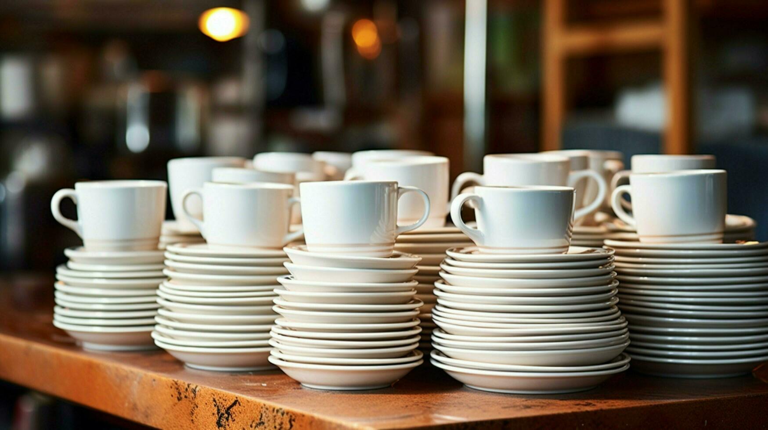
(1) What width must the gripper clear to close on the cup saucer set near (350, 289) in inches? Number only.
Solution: 4.4
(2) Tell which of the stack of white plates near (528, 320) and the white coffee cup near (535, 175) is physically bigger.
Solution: stack of white plates
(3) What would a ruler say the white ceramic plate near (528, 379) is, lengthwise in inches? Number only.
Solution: 5.7
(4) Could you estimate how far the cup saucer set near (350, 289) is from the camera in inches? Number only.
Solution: 43.6
